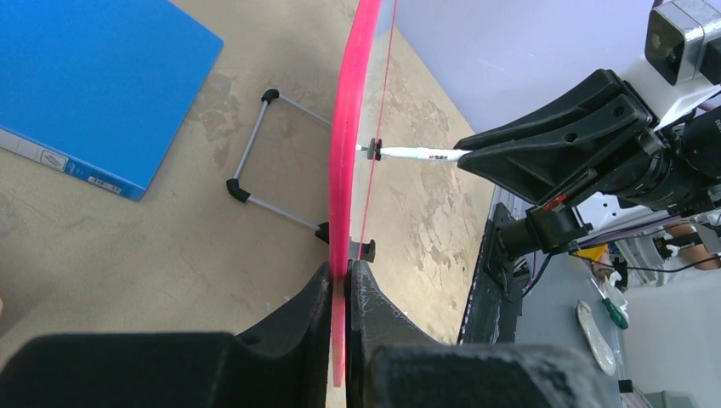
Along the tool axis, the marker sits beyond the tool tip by 0.145 metres.
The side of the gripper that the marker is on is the right.
